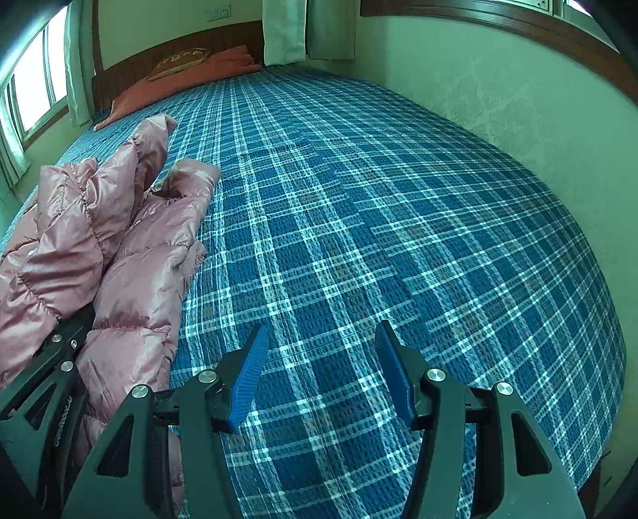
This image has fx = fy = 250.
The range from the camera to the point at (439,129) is 37.1 centimeters.
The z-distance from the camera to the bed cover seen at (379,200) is 22.1 centimeters.
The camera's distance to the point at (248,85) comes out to 64.1 centimeters.
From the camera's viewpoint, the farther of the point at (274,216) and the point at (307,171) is the point at (307,171).
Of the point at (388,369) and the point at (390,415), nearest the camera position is the point at (388,369).
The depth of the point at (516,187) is 26.3 centimeters.
